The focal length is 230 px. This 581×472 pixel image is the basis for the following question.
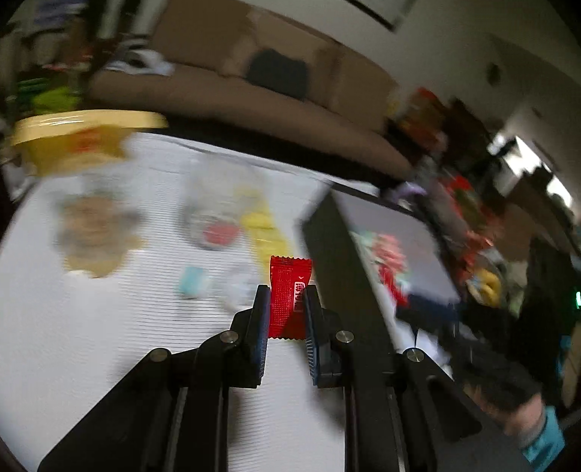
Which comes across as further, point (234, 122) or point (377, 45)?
point (377, 45)

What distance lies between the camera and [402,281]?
484 millimetres

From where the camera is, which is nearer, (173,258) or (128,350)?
(128,350)

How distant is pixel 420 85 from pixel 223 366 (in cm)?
247.0

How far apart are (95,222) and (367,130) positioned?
162.8 centimetres

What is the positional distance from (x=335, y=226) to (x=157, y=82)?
908 mm

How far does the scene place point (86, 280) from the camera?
0.21 meters

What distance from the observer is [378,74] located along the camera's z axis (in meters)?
1.30

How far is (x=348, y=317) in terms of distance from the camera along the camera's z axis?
286mm

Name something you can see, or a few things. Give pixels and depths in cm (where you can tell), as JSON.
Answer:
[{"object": "yellow packet", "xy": [263, 223], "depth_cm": 40.8}, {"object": "dark-walled container", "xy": [393, 231], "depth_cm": 52.0}, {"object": "brown sofa", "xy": [250, 88], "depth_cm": 98.8}, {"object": "red ketchup packet", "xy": [289, 287], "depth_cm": 12.5}, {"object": "white table", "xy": [80, 329]}, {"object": "clear plastic cup", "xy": [216, 212]}]

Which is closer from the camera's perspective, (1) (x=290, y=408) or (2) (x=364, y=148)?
(1) (x=290, y=408)

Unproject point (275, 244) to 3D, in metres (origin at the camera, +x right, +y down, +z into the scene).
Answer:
(-0.024, 0.014, 0.377)

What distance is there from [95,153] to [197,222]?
0.535 feet

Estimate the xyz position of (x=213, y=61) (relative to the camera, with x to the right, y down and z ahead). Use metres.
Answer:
(-0.432, -0.994, 0.999)

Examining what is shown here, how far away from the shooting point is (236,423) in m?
0.19

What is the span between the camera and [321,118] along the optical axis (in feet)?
3.62

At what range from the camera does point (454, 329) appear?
130 mm

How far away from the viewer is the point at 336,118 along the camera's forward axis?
1.28 m
